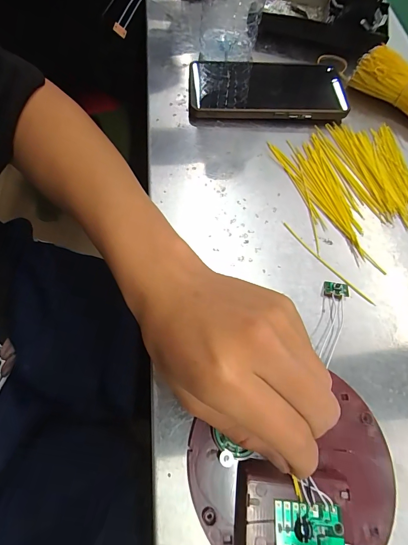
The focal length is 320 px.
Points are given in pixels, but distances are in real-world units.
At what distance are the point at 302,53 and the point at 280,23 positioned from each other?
1.69 inches

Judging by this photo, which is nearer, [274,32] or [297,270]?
[297,270]

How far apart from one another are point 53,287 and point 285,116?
1.015ft

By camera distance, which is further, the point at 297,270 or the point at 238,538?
the point at 297,270

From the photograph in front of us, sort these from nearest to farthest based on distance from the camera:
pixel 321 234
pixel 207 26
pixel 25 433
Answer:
1. pixel 321 234
2. pixel 25 433
3. pixel 207 26

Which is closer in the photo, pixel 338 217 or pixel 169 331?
pixel 169 331

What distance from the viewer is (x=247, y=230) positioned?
0.27m

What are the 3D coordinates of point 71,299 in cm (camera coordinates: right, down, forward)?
(-15.1, 2.8, 36.4)

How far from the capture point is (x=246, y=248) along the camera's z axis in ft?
0.86

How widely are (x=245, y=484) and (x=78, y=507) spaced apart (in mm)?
193

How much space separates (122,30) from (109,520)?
55.9 centimetres

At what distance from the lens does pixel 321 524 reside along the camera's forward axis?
0.588 ft

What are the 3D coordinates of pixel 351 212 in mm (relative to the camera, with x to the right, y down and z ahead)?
(130, -54, 281)

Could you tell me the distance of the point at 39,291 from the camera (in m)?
0.35

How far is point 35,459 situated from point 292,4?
579 millimetres

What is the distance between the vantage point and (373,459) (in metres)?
0.21

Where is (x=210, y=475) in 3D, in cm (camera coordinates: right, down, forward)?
(0.4, 11.9, 20.0)

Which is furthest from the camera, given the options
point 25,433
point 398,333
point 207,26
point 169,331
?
point 207,26

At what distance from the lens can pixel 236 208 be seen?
0.905 feet

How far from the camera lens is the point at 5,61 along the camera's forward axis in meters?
0.24

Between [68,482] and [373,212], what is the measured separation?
36.8 centimetres

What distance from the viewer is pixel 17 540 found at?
27.2 centimetres

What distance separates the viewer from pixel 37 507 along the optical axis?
0.939 ft
